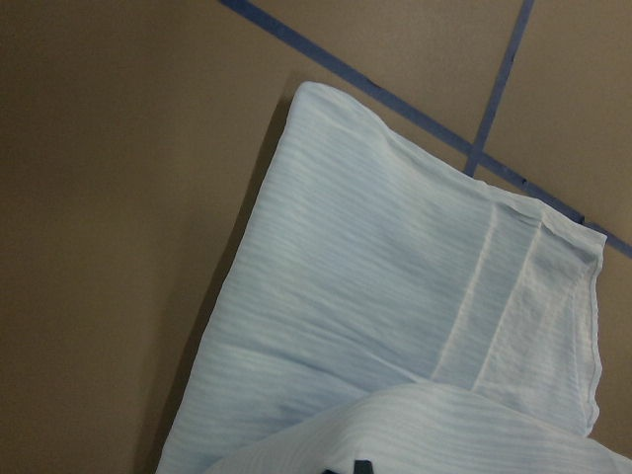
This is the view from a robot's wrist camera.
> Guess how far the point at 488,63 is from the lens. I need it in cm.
34.3 cm
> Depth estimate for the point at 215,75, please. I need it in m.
0.272 m
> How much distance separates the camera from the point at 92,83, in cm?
24.8 cm
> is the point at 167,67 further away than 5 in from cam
Yes
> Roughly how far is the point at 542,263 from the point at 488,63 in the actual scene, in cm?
16.0 cm
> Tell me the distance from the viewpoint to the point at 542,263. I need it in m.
0.364 m
